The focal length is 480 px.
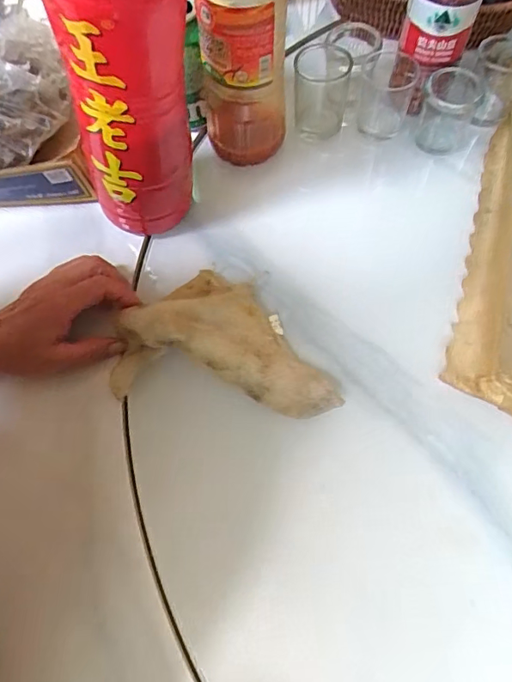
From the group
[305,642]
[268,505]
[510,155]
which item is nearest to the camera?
[305,642]

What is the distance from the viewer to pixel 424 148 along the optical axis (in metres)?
0.502

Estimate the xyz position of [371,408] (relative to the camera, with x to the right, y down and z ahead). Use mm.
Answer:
(94, 55, 392)

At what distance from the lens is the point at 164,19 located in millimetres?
266

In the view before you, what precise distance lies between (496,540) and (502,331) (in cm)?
15.9

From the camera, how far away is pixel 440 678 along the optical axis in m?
0.316

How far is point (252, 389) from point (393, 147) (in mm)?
325

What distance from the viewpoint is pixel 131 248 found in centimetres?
50.1

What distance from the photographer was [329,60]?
0.489 metres

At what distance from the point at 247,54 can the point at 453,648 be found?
46.4 centimetres

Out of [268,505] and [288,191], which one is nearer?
[268,505]

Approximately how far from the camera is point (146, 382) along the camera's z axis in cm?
39.7

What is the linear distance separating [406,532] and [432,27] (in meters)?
0.440

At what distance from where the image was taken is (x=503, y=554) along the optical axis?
343 mm

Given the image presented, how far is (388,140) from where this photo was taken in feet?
1.707

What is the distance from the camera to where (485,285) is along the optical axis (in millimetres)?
421

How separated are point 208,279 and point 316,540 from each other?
236mm

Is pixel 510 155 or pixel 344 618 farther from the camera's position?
pixel 510 155

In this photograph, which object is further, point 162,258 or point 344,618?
point 162,258

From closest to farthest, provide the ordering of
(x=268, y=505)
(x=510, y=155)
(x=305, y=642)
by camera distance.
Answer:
(x=305, y=642)
(x=268, y=505)
(x=510, y=155)

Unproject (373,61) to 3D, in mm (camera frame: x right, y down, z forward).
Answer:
(120, -287, 493)

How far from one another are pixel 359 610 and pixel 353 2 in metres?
0.701

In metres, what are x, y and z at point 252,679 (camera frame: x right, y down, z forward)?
(-0.002, 0.226, 0.319)
